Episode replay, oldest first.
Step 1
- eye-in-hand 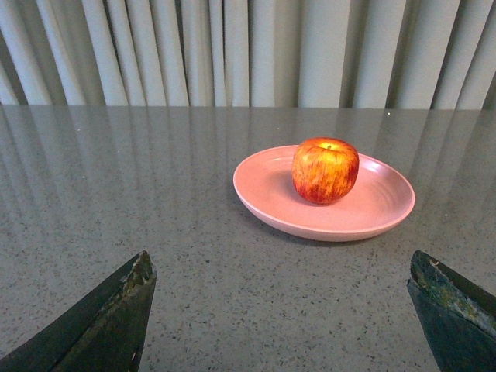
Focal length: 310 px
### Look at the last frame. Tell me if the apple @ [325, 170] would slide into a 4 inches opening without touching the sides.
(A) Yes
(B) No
A

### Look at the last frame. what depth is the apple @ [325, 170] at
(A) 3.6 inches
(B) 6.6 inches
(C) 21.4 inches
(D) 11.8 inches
D

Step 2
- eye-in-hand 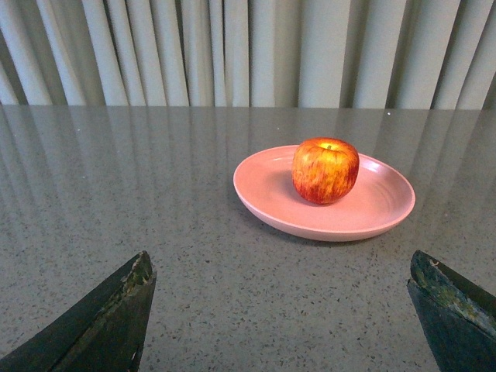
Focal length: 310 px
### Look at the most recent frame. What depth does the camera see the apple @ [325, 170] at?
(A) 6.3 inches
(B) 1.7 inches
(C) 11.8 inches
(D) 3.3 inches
C

